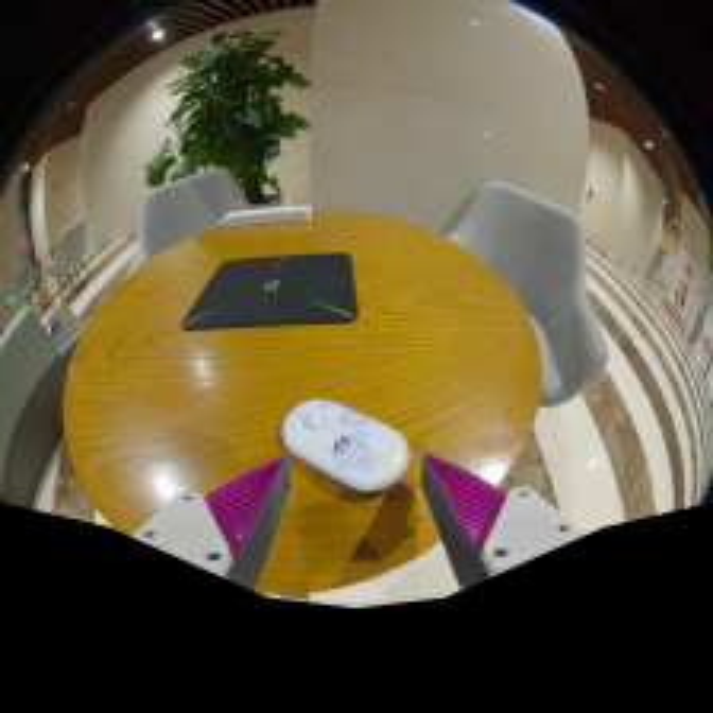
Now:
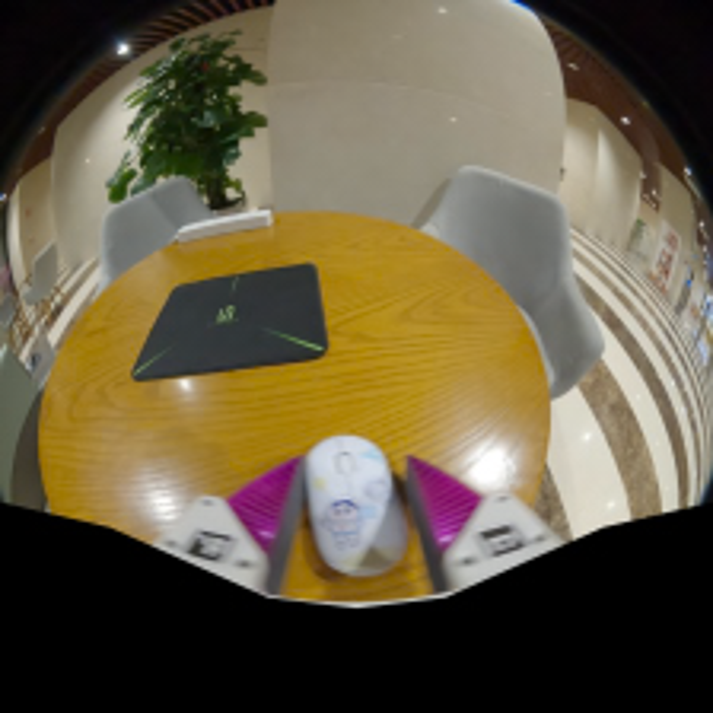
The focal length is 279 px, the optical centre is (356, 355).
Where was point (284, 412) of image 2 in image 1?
[319, 357]
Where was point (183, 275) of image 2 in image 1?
[230, 253]
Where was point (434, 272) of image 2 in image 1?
[451, 269]
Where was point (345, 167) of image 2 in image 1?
[379, 174]
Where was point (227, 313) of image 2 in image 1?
[273, 284]
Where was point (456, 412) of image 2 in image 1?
[459, 372]
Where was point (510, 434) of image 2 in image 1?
[504, 395]
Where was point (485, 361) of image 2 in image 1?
[487, 339]
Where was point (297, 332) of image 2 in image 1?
[333, 302]
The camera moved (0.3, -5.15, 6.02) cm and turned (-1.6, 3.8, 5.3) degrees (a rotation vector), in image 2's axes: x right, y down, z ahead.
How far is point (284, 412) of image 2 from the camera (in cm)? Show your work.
Same point in image 1: (319, 357)
Lens distortion: small
Without the rotation = (319, 357) rotated by (1.6, -3.8, -5.3) degrees = (300, 354)
Disparity in y = 354 - 412 = -58 px
Pixels from centre = 354 - 355 = -1 px
Depth = (focal length × move down - pixels from centre × move ahead) / disparity = (279 × (-5.15) - (-1) × 6.02) / (-58) = (-1436.85 - (-6.02)) / (-58) = -1430.83 / (-58) = 24.7 cm
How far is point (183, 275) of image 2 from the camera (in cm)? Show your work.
Same point in image 1: (230, 253)
Lens distortion: too large to triangulate
Depth by eye ≈ 41.5 cm
